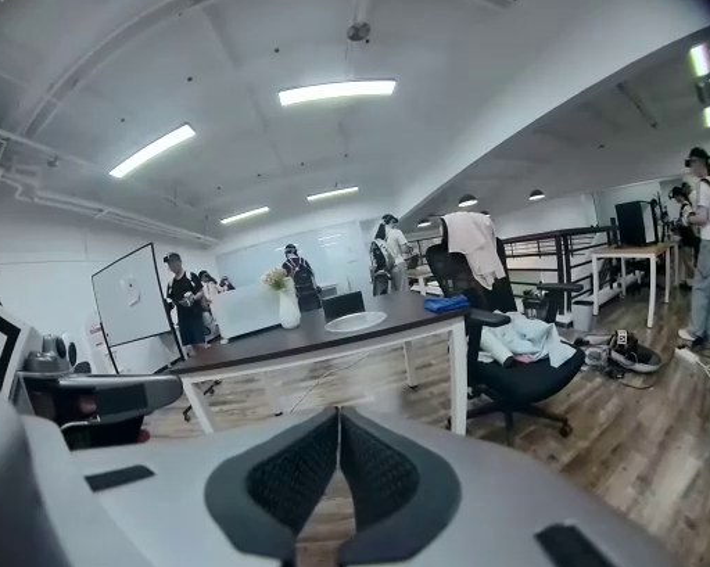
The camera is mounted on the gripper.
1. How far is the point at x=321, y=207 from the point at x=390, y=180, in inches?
Best guess: 83.7 in.
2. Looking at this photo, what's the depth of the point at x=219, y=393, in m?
About 2.011 m.
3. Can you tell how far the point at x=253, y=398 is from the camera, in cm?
The depth is 182.5 cm.
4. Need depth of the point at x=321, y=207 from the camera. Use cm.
That's 572.0 cm.
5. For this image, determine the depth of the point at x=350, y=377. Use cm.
Estimated at 193.1 cm.
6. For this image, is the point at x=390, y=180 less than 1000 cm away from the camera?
Yes.
